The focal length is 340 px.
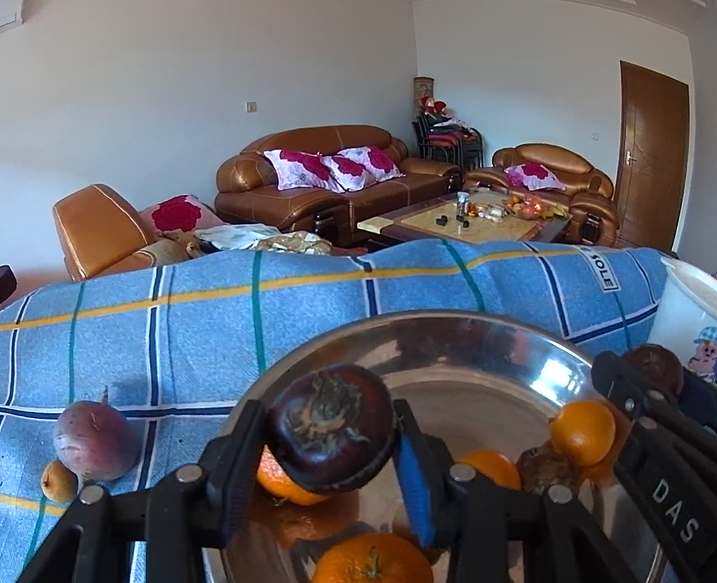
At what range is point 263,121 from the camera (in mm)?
2480

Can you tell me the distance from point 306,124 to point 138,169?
154.7 centimetres

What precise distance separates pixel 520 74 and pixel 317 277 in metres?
4.246

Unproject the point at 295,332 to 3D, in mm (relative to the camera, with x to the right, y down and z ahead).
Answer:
(-42, 27, 219)

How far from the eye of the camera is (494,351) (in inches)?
8.48

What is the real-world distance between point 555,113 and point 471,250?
3.997m

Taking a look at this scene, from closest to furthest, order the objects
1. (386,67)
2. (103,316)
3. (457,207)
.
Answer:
(103,316)
(457,207)
(386,67)

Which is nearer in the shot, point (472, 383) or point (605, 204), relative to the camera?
point (472, 383)

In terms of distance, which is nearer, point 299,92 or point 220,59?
point 220,59

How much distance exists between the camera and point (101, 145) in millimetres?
1578

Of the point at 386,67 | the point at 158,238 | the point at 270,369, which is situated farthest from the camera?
the point at 386,67

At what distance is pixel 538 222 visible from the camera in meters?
1.650

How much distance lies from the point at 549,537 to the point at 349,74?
3727 mm

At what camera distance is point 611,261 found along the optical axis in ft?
0.901

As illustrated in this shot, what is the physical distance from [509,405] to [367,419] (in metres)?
0.143

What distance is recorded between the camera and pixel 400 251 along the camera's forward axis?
256mm

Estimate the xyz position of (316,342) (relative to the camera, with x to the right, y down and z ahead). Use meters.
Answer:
(-0.025, 0.030, 0.200)

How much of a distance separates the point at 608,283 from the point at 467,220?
1416 mm

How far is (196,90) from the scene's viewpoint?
196.5 centimetres

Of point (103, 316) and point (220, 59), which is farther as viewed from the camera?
point (220, 59)

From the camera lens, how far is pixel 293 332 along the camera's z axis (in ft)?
0.719

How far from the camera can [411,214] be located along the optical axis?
5.475 feet

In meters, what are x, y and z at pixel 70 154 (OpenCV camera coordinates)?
(-1.770, -0.941, 1.424)
